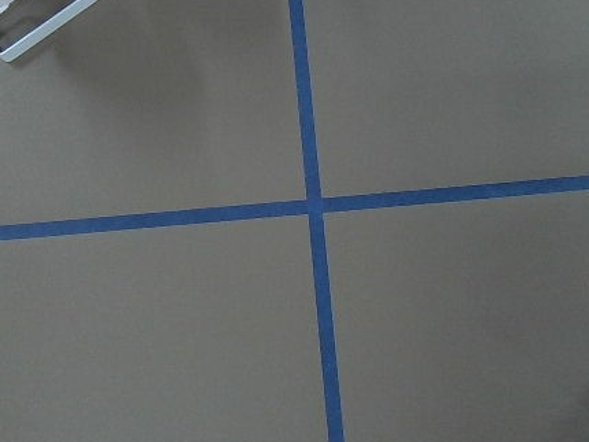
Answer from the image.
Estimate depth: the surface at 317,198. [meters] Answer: 0.433 m
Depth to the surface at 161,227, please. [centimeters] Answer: 43.2 cm
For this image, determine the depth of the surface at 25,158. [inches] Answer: 17.1 in
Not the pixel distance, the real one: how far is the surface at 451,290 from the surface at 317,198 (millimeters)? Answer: 107 mm
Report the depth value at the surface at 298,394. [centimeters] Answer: 42.4 cm
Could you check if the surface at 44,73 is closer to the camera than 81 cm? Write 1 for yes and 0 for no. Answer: 1
